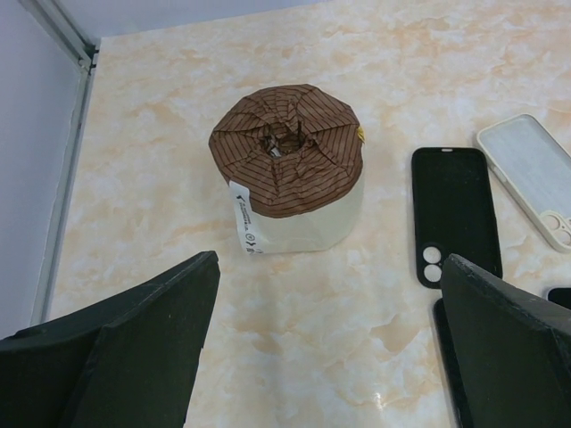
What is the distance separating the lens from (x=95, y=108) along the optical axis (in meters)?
0.519

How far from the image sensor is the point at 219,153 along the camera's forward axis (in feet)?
1.000

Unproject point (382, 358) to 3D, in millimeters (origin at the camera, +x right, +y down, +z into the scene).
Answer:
(84, 124, 325)

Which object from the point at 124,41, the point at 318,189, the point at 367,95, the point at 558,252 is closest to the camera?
the point at 318,189

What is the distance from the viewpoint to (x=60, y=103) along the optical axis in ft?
1.818

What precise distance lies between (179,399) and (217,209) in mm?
310

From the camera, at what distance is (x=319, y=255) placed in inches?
14.81

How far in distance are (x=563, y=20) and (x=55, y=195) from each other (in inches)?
26.92

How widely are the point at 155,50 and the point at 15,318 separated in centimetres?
37.1

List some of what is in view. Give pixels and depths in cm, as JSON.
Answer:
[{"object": "brown-wrapped roll", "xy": [288, 165], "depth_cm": 28.8}, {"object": "black case", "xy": [454, 214], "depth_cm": 36.5}]

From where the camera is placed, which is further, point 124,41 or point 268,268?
point 124,41

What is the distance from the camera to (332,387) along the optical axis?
0.322 metres

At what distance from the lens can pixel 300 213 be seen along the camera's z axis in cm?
28.7

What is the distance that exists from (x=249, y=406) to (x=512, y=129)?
38.3cm

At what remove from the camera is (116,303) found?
9.9cm

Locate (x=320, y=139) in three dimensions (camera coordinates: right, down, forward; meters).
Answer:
(0.028, -0.057, 0.295)

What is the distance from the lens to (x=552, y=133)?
389 millimetres

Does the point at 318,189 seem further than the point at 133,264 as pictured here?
No
